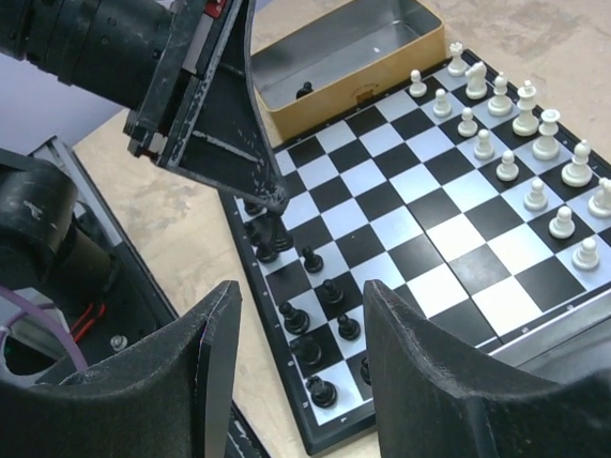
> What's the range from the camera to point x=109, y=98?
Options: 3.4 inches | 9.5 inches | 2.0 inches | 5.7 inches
9.5 inches
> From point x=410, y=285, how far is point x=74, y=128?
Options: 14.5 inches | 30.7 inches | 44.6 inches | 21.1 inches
21.1 inches
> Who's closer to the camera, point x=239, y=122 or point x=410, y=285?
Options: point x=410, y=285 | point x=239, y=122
point x=239, y=122
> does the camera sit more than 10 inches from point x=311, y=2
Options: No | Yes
Yes
